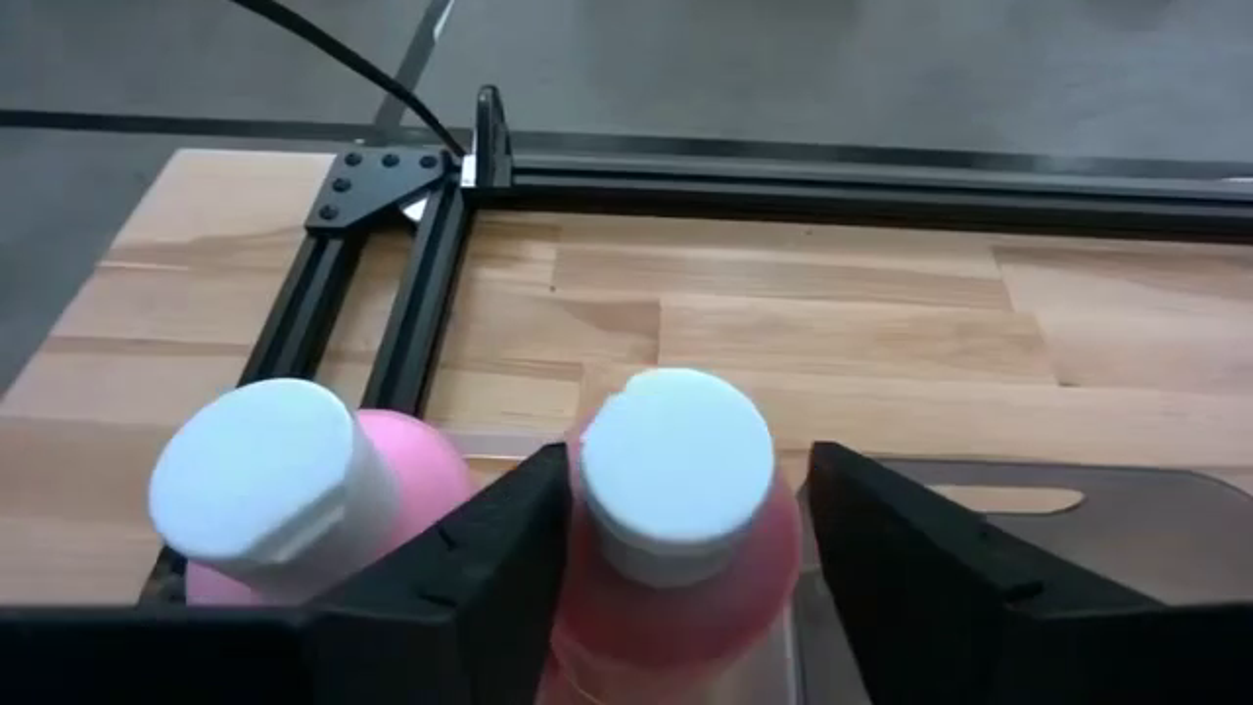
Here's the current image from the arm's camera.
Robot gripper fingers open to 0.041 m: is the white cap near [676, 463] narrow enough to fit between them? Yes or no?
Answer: yes
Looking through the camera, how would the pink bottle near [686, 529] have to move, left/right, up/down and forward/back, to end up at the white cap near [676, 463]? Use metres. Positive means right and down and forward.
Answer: -0.001, -0.008, +0.005
